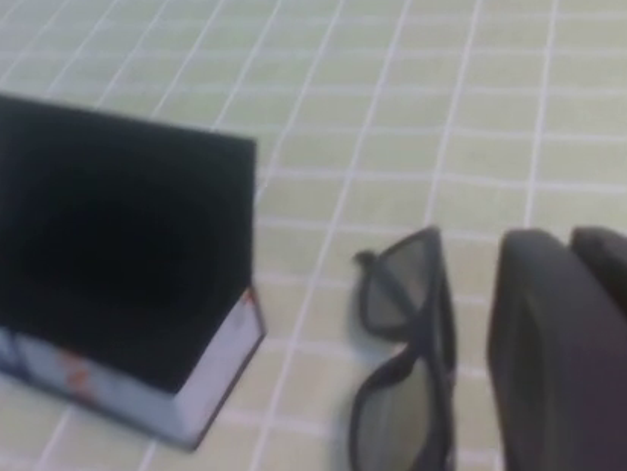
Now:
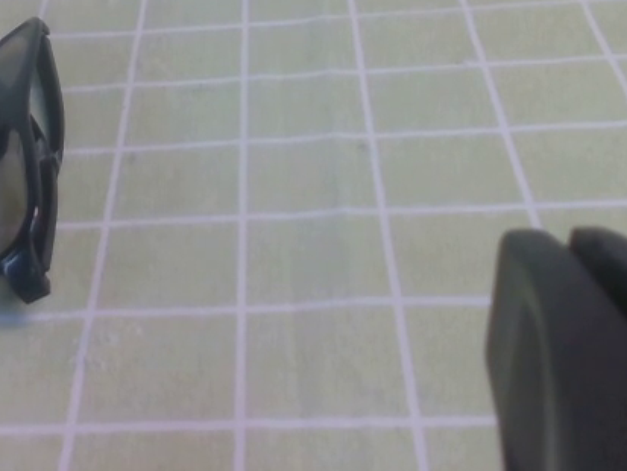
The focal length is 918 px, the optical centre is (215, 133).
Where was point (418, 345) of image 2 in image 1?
out of view
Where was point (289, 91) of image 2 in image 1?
out of view
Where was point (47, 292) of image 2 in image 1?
out of view
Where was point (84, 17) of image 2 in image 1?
[470, 215]
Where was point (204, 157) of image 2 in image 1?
hidden
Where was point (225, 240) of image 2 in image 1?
out of view
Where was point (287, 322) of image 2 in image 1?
out of view
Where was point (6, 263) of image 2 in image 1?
out of view
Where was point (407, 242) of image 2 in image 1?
out of view
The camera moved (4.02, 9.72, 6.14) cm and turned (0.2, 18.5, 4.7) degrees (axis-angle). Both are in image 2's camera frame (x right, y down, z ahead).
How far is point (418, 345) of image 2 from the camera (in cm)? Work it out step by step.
Match in image 1: out of view, so can't triangulate
Depth by eye ≈ 28.2 cm
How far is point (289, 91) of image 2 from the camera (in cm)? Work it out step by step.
Match in image 1: out of view, so can't triangulate
Depth by eye ≈ 38.6 cm
